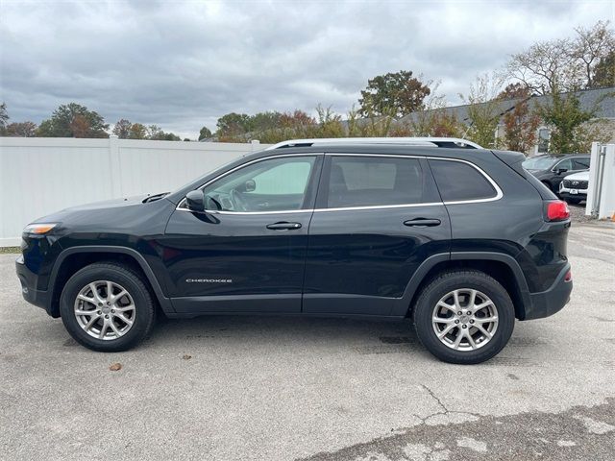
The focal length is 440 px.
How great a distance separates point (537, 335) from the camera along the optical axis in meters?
4.23

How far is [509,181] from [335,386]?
2.13 meters

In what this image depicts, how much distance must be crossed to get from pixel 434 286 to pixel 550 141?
818 inches

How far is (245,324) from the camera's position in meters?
4.45

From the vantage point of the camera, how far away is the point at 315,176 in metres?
3.68

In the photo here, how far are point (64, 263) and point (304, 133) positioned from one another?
1190 centimetres

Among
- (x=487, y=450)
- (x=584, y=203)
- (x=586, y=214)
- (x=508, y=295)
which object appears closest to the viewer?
(x=487, y=450)

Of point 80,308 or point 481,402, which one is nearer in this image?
point 481,402

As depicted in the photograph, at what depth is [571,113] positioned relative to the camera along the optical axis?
63.8 ft

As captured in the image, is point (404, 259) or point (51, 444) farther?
point (404, 259)

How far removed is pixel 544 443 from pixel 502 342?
1.00 metres

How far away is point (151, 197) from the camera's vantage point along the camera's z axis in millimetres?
4109

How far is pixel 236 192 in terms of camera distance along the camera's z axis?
3896 mm

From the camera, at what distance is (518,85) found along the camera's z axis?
40844 mm

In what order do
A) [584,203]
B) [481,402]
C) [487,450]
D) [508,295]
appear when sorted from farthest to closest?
[584,203] → [508,295] → [481,402] → [487,450]

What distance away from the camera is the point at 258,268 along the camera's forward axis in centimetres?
359

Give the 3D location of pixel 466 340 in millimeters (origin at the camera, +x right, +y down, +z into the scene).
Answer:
(1299, 898, 3598)

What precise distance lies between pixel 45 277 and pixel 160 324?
1176mm

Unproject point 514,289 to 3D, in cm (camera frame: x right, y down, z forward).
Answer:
(169, 48, 359)

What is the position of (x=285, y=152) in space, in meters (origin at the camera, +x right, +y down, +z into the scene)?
(-0.18, -0.67, 3.75)

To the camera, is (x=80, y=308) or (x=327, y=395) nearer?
(x=327, y=395)

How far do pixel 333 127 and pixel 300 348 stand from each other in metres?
10.4

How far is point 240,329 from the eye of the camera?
431 cm
